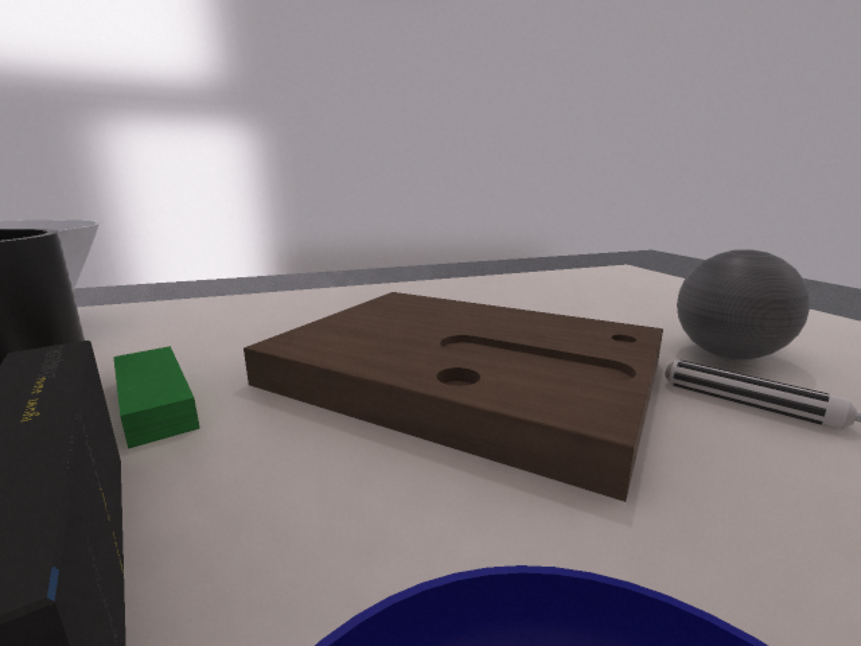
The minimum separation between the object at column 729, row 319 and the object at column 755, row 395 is 3cm.
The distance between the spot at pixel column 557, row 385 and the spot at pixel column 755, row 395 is 10cm.
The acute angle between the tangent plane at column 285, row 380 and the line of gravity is 0 degrees.
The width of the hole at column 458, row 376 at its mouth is 2cm.
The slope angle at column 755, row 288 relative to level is 61 degrees.
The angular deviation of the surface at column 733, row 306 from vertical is 11 degrees.
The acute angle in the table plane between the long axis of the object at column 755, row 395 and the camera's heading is 48 degrees.
